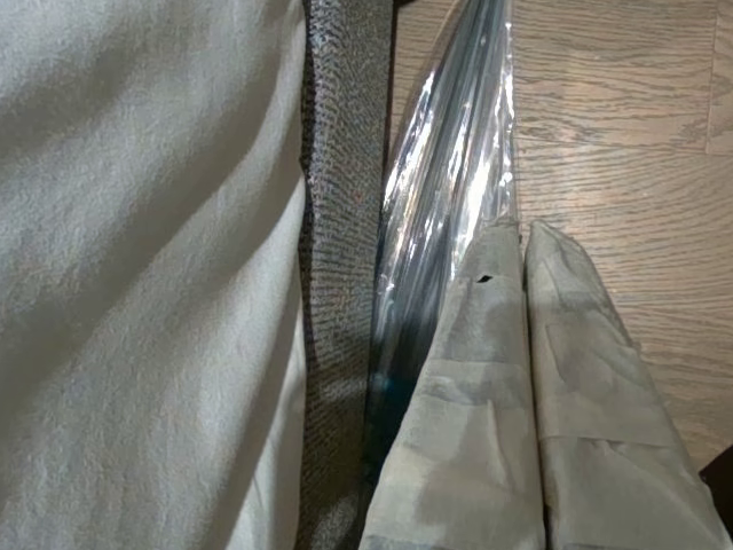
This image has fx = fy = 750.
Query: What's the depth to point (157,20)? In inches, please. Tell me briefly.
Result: In this image, the depth of point (157,20) is roughly 6.7 inches.
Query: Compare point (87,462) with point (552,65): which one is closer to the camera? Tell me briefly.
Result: Between point (552,65) and point (87,462), the nearer to the camera turns out to be point (87,462).
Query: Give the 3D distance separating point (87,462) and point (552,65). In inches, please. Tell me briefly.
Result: A string stretched from point (87,462) to point (552,65) would measure 21.6 inches.
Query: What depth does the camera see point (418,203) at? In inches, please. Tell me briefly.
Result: Point (418,203) appears at a camera distance of 23.8 inches.
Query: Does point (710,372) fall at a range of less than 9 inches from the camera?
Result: Nope
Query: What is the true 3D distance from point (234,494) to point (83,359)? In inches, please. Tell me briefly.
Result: The distance from point (234,494) to point (83,359) is 3.5 inches.
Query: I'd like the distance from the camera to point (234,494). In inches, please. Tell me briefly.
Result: Looking through the camera, point (234,494) is about 8.8 inches away.
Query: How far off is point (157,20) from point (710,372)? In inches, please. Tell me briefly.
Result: The 3D distance between point (710,372) and point (157,20) comes to 22.1 inches.
